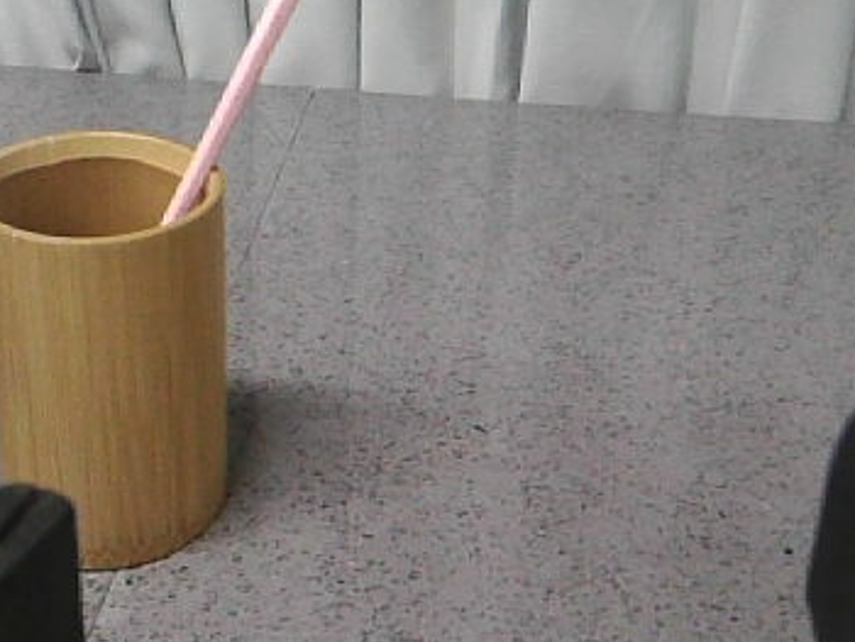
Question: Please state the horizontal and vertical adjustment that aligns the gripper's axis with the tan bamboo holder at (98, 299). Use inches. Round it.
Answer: left by 4 inches and down by 3 inches

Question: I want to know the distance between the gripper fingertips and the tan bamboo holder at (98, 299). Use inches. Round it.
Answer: 11 inches

